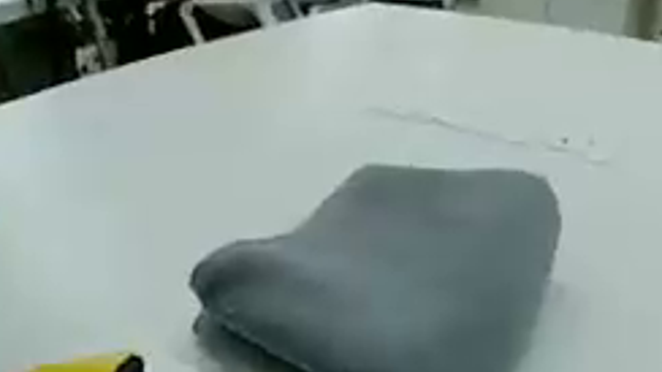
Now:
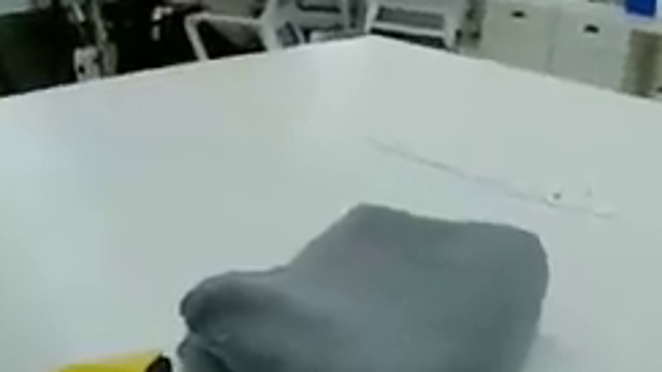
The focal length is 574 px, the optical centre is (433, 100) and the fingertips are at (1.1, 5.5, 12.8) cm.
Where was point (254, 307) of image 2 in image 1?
[262, 276]
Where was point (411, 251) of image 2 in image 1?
[417, 208]
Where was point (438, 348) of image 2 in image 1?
[446, 306]
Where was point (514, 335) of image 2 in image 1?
[526, 286]
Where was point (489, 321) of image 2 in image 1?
[499, 275]
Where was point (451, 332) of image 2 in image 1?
[460, 289]
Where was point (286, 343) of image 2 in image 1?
[293, 311]
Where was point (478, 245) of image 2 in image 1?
[487, 196]
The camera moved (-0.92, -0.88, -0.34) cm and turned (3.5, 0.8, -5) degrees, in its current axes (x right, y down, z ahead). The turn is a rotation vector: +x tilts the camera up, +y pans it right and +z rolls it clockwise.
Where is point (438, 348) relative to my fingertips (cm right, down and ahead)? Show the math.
Same point in image 1: (446, 306)
Lens distortion: large, but it has little effect on this depth
Without the rotation = (446, 306) rotated by (-3.5, -0.8, 5) degrees = (418, 346)
Disparity in x = 418 - 438 = -20 px
Pixels from centre = 418 - 433 = -15 px
Depth = (focal length * move right - pixels from centre * move ahead) / disparity = (574 * (-0.92) - (-15) * (-0.34)) / (-20) = (-528.08 - 5.1) / (-20) = -533.18 / (-20) = 26.7 cm
Right of the camera ≈ 0.2 cm
Down from the camera ≈ 12.3 cm
Offset = (right, down, depth) - fingertips = (0.2, 12.3, 26.7) - (1.1, 5.5, 12.8) = (-0.9, 6.8, 13.9) cm
Between the fingers? no
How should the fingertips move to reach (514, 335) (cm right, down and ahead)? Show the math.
Same point in image 1: (526, 286)
Lens distortion: too large to triangulate
Estimated depth ≈ 29.6 cm
Right of the camera ≈ 4.5 cm
Down from the camera ≈ 12.9 cm
Offset = (right, down, depth) - fingertips = (4.5, 12.9, 29.6) - (1.1, 5.5, 12.8) = (3.4, 7.4, 16.8) cm
Between the fingers? no
